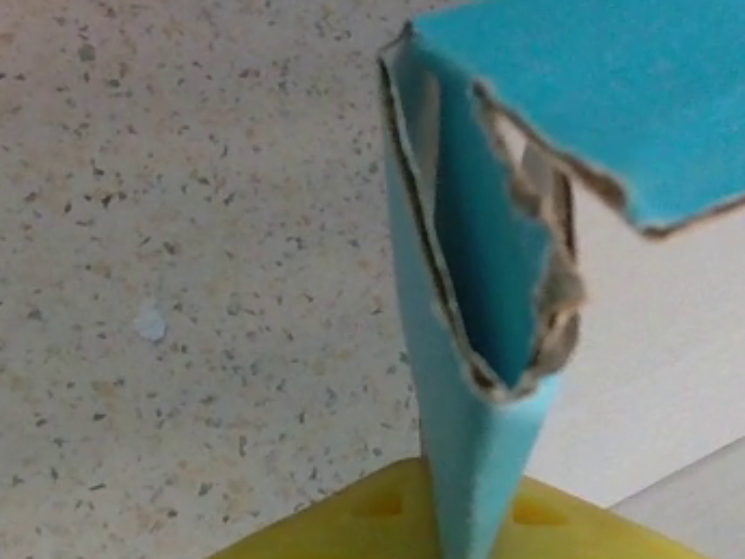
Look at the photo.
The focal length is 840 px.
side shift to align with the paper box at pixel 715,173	0.015 meters right
